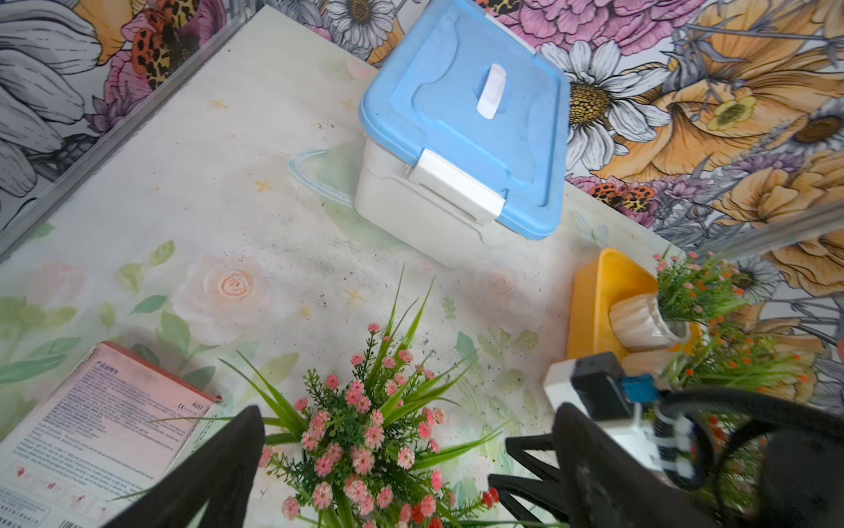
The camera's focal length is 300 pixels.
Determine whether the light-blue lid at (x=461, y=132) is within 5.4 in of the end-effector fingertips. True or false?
False

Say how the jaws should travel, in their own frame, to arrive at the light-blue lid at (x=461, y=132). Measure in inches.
The gripper should go 2.0 in right, 2.2 in up and 10.8 in forward.

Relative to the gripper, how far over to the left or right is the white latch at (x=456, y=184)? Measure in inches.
Around 1.6 in right.

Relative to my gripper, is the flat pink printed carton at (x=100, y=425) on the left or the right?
I'm going with left.

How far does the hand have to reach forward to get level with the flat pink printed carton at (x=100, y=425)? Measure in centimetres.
I'd say 8.4 cm.

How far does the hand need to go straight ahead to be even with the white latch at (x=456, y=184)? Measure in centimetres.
About 21.9 cm.

